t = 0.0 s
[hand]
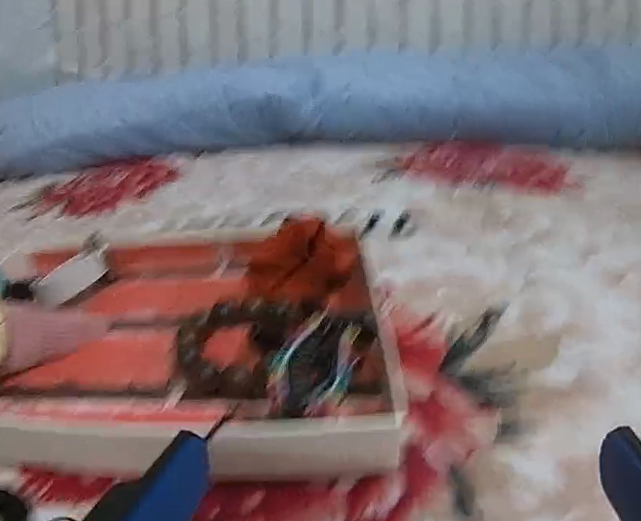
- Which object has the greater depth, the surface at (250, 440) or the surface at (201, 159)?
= surface at (201, 159)
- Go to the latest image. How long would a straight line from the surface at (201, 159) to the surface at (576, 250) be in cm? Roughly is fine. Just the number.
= 61
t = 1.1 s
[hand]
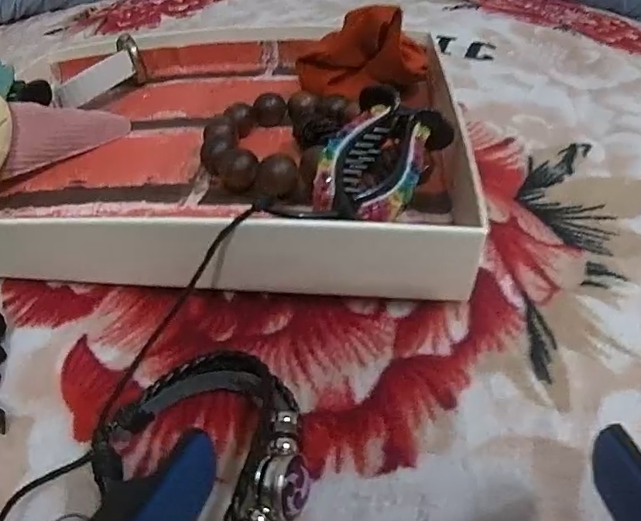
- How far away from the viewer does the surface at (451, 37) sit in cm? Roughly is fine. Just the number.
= 40
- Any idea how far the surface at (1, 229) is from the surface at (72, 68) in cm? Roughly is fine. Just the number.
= 26
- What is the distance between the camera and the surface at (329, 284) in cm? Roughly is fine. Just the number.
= 17
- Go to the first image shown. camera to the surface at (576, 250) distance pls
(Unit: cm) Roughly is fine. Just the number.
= 38
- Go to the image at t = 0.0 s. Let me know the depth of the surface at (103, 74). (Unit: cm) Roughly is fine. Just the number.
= 117
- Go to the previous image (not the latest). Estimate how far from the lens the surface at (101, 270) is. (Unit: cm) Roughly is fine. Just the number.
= 36
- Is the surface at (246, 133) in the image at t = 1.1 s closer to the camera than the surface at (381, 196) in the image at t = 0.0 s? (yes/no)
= yes
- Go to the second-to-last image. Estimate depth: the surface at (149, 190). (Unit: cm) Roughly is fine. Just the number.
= 66
